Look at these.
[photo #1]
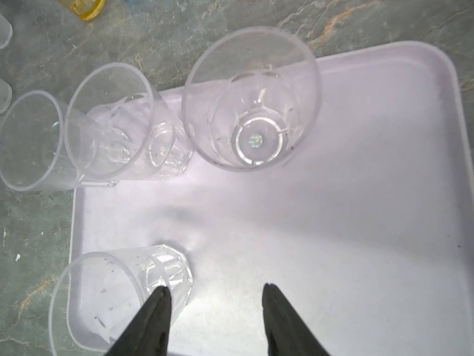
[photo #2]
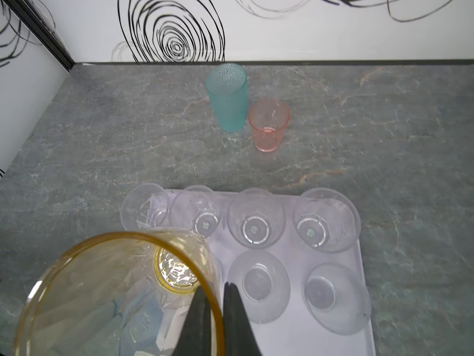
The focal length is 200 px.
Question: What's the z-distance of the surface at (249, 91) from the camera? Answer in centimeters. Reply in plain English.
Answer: Around 51.7 cm.

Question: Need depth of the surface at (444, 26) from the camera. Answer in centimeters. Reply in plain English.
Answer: It's roughly 46.3 cm from the lens.

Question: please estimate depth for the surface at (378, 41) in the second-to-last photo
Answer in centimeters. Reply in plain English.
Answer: 20.3 cm or so.

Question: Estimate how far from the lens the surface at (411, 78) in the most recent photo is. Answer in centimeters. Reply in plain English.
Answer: I'd say 48.2 cm.

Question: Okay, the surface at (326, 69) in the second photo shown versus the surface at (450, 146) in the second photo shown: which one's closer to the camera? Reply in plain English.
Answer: The surface at (450, 146) in the second photo shown is the nearer one.

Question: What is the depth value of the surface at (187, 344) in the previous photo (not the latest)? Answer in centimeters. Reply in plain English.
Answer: Estimated at 20.0 cm.

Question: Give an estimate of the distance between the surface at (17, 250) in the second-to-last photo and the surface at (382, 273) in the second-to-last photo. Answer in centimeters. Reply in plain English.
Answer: Around 44.7 cm.

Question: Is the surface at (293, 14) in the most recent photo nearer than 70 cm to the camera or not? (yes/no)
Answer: Yes

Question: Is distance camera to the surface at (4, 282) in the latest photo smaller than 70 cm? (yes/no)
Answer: Yes

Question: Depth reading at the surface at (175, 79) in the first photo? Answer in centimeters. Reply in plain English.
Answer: Maybe 24.3 cm.

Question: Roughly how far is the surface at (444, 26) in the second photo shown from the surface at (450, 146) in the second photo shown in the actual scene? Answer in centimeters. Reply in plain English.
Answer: Straight line: 24.2 cm.

